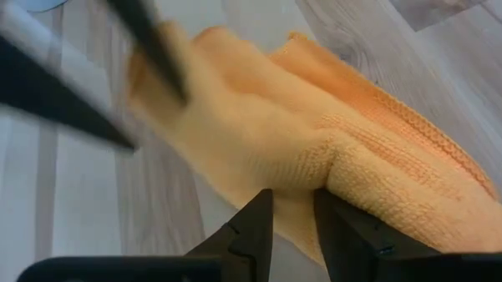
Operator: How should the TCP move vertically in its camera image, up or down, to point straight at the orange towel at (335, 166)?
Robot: up
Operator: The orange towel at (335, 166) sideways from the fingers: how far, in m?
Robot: right: 0.011
